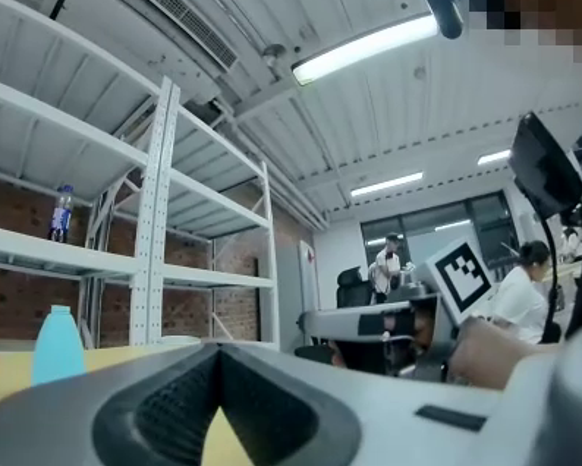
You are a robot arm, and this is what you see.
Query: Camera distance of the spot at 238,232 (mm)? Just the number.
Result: 1675
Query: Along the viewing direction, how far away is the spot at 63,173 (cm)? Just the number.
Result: 61.8
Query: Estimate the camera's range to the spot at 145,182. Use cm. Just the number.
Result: 67.5
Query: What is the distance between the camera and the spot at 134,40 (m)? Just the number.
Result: 0.955
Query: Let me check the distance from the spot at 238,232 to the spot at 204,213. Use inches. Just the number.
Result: 17.2
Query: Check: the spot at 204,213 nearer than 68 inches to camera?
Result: Yes
